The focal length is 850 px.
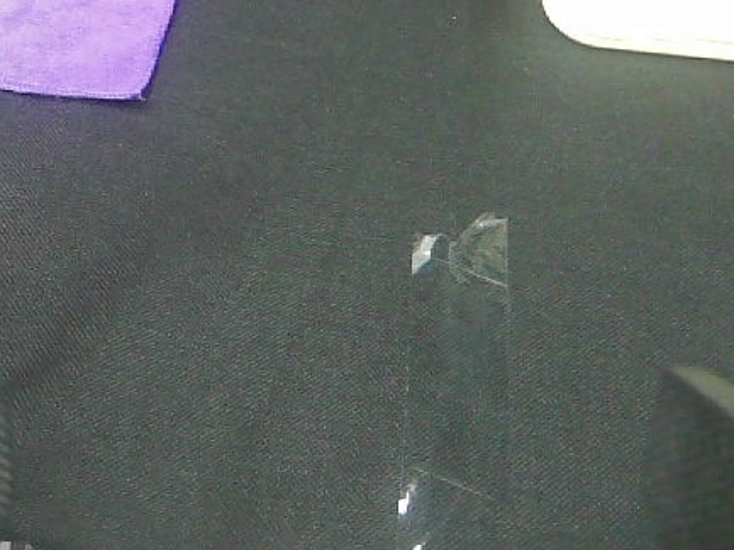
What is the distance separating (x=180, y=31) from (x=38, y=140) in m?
0.099

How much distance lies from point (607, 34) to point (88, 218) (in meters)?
0.300

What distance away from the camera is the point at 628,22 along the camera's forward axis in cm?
48.4

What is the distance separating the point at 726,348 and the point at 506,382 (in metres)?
0.103

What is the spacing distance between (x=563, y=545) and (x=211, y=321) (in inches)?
6.64

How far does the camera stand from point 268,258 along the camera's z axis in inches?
15.31

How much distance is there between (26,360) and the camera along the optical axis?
13.89 inches

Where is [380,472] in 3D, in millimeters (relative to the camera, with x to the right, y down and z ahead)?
(5, 79, 348)

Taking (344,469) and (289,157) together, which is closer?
(344,469)

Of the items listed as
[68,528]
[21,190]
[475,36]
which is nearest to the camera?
[68,528]

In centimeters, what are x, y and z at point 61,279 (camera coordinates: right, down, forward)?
(-13.5, 0.2, 37.2)

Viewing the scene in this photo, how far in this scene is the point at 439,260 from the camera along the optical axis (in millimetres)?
398

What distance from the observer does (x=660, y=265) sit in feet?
1.342

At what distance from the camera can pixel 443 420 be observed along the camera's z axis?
1.186 feet

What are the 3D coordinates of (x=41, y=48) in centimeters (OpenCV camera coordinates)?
(-17.2, -11.9, 43.5)

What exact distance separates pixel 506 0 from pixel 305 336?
0.794 ft

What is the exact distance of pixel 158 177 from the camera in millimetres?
403

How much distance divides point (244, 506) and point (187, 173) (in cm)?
16.0

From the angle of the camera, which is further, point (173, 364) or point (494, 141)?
point (494, 141)

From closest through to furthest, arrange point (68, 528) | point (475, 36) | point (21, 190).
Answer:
1. point (68, 528)
2. point (21, 190)
3. point (475, 36)

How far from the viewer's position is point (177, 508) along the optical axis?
33.2 centimetres

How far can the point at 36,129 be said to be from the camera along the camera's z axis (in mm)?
410

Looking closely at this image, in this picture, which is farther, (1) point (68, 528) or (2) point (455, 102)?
(2) point (455, 102)
